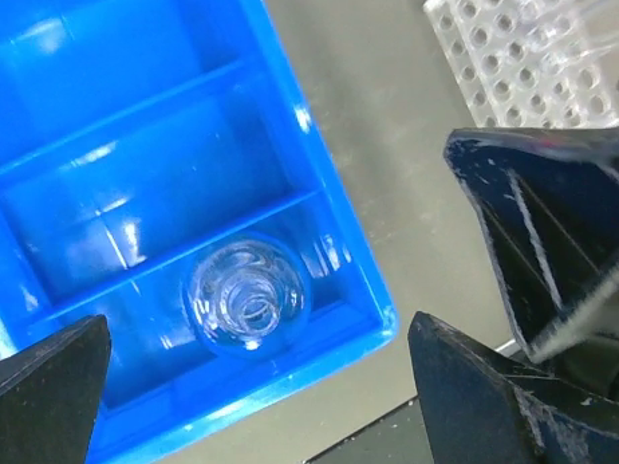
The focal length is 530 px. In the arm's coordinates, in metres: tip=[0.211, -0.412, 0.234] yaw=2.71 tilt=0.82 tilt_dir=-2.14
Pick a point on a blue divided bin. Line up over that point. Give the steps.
Blue divided bin: pixel (83, 105)
Going straight down, the gripper lands at: (220, 277)
Error right in the image ≈ -0.084 m
Error up in the image ≈ 0.109 m
Image right, in the arm's axes = (cos(yaw), sin(yaw)) = (cos(2.71), sin(2.71)) = (-0.908, 0.418)
Image up, in the arm's axes = (-sin(yaw), cos(yaw)) = (-0.418, -0.908)
Move = error right × image right + error up × image up = -0.084 × (-0.908, 0.418) + 0.109 × (-0.418, -0.908) = (0.031, -0.134) m
Goal = tip + move = (0.211, -0.412) + (0.031, -0.134) = (0.242, -0.546) m
Distance to move = √(0.031² + (-0.134)²) = 0.138 m
Already lined up (within 0.02 m)? 0.138 ≥ 0.02, so no
